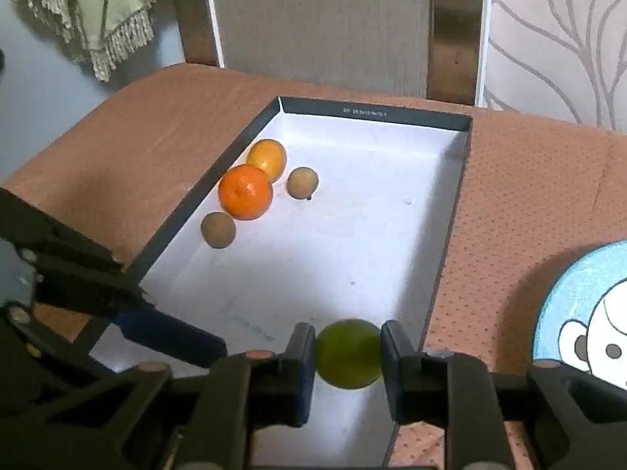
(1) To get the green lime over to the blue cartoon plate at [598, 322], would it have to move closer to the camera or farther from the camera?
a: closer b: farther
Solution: b
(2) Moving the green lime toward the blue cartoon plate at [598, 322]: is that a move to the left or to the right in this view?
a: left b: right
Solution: b
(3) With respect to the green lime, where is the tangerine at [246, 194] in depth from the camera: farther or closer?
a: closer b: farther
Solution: b
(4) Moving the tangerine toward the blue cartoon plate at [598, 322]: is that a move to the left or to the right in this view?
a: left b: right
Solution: b
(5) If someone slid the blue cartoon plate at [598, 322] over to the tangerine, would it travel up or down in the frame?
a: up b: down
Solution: a
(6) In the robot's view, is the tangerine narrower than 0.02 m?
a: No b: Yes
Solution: a
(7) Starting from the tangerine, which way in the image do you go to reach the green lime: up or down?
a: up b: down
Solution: b
